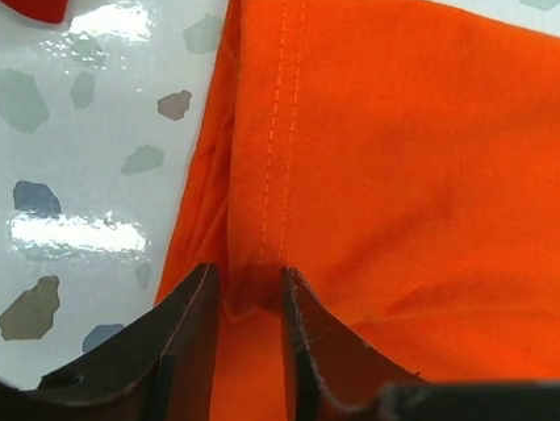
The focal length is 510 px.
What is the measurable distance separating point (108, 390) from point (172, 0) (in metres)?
0.122

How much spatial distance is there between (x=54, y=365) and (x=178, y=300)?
8.5 cm

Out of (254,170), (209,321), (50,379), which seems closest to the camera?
(50,379)

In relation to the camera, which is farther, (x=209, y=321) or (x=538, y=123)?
(x=538, y=123)

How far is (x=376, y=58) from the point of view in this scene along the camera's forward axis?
0.519 ft

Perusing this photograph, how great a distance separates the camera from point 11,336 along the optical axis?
0.167m

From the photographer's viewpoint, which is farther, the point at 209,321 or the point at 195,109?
the point at 195,109

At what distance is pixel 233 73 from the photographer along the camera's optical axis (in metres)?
0.155

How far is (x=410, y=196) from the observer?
168 mm

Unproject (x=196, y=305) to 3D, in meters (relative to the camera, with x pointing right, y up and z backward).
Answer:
(-0.018, -0.021, -0.112)

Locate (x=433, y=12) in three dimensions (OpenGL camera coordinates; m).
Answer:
(0.048, 0.062, -0.158)

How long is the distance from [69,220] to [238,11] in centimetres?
8.4

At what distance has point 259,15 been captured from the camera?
149 mm

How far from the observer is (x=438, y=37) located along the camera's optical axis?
159 millimetres

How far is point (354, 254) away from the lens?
16.8 centimetres

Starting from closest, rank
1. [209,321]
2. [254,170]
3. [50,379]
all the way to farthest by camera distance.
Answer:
[50,379] → [209,321] → [254,170]

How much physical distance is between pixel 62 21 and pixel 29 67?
0.056 feet

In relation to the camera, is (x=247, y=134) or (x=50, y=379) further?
(x=247, y=134)

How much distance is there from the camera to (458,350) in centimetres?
18.4

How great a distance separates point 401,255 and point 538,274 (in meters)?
0.052

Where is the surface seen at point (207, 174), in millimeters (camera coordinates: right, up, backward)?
(-23, 11, -161)

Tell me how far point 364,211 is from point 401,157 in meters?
0.021

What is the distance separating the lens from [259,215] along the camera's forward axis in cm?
16.1
